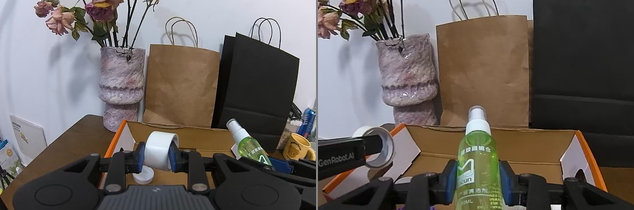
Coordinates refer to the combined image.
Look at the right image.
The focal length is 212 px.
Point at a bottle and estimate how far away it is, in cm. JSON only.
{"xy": [478, 166], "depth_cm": 12.4}
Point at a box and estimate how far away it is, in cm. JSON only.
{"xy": [506, 137], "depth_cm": 36.4}
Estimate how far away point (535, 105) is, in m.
0.351
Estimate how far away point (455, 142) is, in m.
0.391
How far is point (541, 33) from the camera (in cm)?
31.2
